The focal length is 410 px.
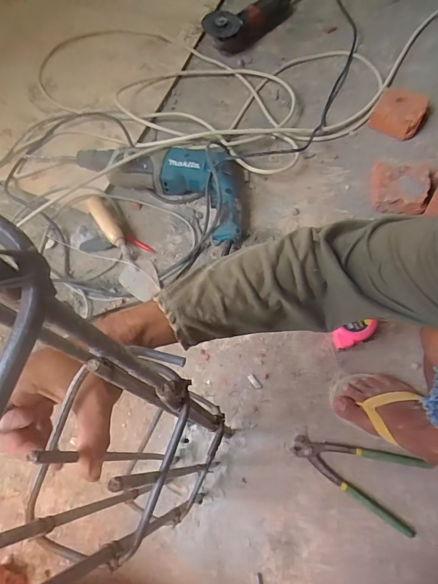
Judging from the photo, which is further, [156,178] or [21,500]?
[156,178]

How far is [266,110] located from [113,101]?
354 millimetres

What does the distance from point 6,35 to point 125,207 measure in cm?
69.1

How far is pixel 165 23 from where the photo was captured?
1099mm

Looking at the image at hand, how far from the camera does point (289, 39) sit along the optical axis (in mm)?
1104

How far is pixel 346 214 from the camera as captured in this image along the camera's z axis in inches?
34.42

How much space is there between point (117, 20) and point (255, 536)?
1.250m

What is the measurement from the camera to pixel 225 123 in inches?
38.39

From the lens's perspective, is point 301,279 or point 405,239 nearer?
point 405,239

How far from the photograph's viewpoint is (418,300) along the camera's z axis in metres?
0.331

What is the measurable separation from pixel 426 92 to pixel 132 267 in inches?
30.79

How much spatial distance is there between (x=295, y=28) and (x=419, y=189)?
623 millimetres

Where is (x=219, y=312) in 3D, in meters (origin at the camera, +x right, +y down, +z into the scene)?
(0.000, 0.019, 0.392)

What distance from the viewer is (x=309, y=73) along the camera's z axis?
1038mm

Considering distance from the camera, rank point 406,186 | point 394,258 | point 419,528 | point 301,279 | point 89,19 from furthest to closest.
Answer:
point 89,19, point 406,186, point 419,528, point 301,279, point 394,258

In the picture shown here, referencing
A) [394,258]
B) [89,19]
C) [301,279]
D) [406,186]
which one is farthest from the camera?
[89,19]

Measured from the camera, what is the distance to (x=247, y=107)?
0.979 metres

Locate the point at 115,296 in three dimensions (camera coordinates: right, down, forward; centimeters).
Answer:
(-20.5, 0.9, 81.3)

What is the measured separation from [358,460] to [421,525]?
0.131 metres

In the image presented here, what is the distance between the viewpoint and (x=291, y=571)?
63.0 cm

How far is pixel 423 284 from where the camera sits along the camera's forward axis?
0.326m

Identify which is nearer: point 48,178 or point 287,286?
point 287,286

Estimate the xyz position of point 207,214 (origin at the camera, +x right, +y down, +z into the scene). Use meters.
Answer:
(-0.024, -0.166, 0.877)
